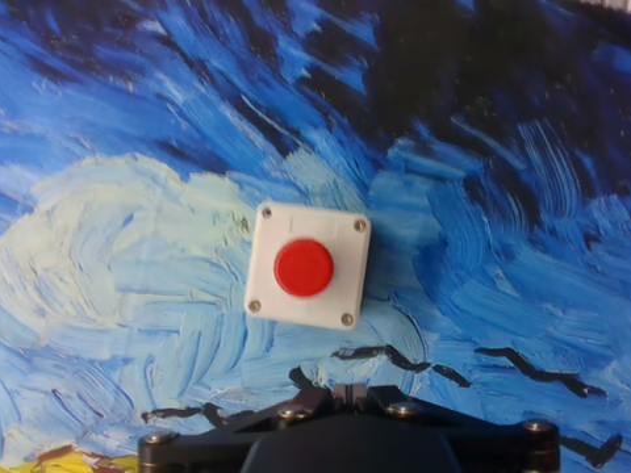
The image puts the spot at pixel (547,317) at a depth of 0.415 m.
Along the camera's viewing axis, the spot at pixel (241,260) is 0.432 m out.
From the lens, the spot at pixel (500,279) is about 0.418 m away.
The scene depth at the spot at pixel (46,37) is 0.442 m.
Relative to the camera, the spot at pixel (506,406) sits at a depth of 0.418 m.
